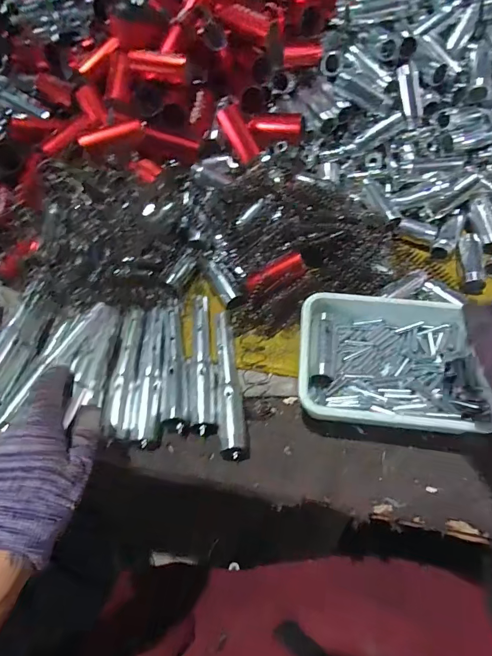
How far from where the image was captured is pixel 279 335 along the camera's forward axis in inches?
16.09

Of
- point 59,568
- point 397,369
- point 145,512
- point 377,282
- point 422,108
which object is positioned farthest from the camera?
point 145,512

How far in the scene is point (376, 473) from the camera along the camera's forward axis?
0.338m

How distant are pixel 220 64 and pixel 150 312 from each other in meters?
0.313

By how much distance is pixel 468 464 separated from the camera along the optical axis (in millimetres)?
339

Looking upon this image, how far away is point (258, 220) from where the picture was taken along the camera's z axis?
0.437m

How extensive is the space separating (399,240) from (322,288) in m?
0.126

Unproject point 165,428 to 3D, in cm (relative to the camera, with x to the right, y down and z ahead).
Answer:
(-7.5, 9.4, 35.8)

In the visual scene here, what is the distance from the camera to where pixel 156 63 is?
16.35 inches

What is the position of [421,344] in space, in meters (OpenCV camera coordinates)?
(0.175, 0.016, 0.382)

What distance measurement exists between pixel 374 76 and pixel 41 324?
0.476 meters

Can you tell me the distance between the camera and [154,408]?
35.3 cm

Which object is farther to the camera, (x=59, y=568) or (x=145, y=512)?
(x=145, y=512)

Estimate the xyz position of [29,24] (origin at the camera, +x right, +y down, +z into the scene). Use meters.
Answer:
(-0.292, -0.410, 0.517)

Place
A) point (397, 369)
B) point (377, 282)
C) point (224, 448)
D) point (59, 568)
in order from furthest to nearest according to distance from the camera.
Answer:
point (59, 568)
point (377, 282)
point (397, 369)
point (224, 448)

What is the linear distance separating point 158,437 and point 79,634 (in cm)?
57.1

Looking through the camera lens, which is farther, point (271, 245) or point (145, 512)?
point (145, 512)

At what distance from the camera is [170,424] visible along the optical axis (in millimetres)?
361

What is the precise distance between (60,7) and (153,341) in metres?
0.448

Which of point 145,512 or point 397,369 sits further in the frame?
point 145,512

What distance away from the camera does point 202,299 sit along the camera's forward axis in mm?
417

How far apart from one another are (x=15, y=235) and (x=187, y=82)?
25.8 cm

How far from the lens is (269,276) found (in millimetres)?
376
